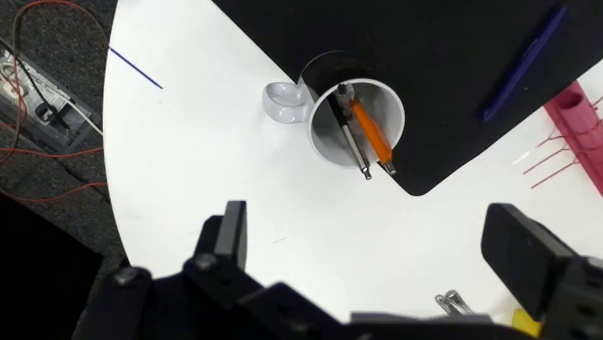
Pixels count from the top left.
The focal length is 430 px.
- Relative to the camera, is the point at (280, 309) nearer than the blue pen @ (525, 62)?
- yes
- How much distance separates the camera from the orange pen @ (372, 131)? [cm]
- around 41.1 cm
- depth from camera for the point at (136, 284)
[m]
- around 0.103 m
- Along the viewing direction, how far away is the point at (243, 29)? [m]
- around 0.435 m
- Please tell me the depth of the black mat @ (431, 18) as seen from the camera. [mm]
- around 455 mm
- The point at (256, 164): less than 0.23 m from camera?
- no
